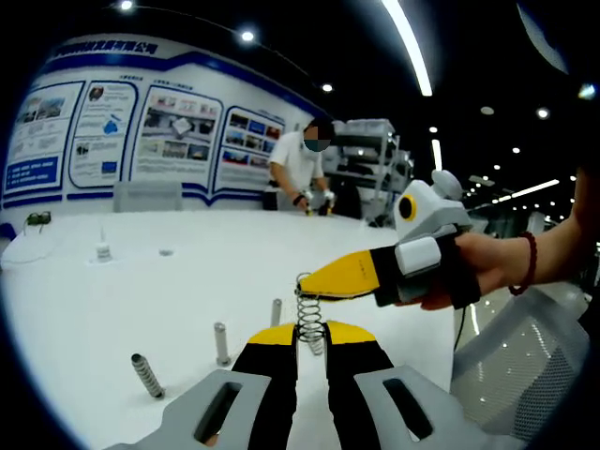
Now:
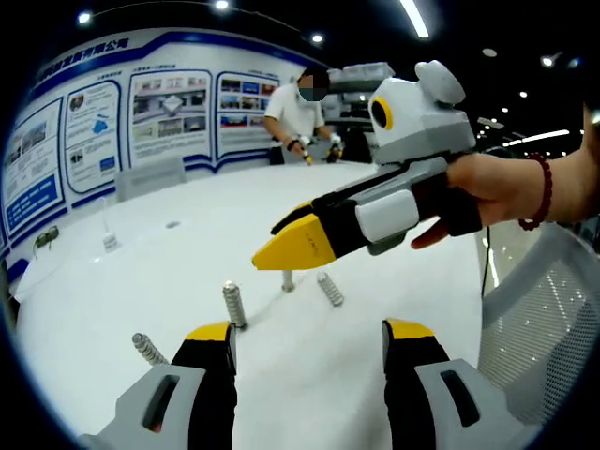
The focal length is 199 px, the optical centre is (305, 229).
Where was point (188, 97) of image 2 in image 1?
[198, 123]
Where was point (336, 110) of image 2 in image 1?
[333, 162]
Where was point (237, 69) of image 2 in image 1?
[248, 106]
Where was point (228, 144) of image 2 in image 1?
[225, 180]
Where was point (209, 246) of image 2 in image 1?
[202, 282]
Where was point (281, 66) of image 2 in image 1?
[288, 110]
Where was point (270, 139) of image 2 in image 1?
[267, 183]
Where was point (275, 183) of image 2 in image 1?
[267, 229]
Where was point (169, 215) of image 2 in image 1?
[164, 240]
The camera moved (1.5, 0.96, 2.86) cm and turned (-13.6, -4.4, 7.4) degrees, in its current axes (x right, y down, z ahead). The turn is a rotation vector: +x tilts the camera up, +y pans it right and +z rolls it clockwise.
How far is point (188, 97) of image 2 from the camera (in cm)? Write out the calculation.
Same point in image 1: (198, 123)
Lens distortion: too large to triangulate
Depth by eye ≈ 149.1 cm
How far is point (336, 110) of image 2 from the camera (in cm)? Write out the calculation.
Same point in image 1: (333, 162)
Lens distortion: too large to triangulate
Depth by eye ≈ 233.8 cm
